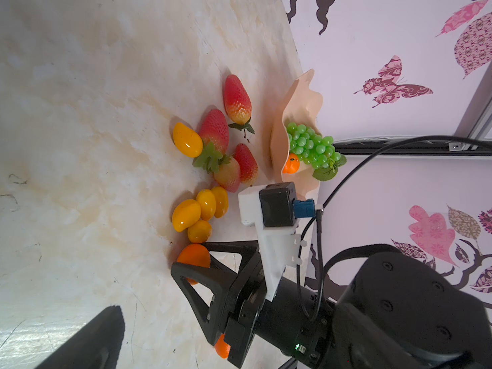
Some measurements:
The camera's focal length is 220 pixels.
(1) Not the length, the width: how wide is the small strawberry seen at (x=238, y=105)?
Solution: Something like 36mm.
(2) Report the depth value at the black strip seen at (x=432, y=148).
Solution: Its depth is about 783mm.
(3) Identify the one closer to the camera: the fruit bowl or the small strawberry seen at (x=238, y=105).
Solution: The small strawberry is the nearer one.
